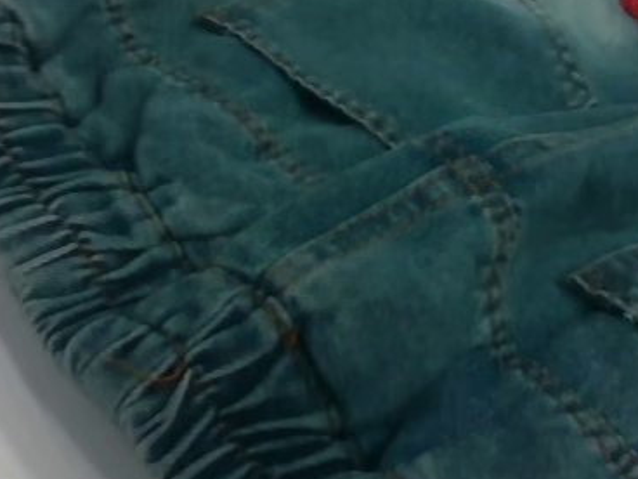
Operator: Compare the waistband at (129,344) with the point at (203,186): which one is closer to the camera?
Robot: The waistband at (129,344)
Operator: nearer the camera? the point at (581,18) or the point at (11,183)
Robot: The point at (11,183)
Operator: Under 20 cm from the camera, the point at (500,335)?
Robot: No
Operator: So how far away from us is the point at (47,203) in this picture? Report lengths in cm.
Robot: ~26.3 cm
Operator: How far is the waistband at (129,344) to the point at (11,183)? Report lengths in cm.
Robot: ~5.5 cm
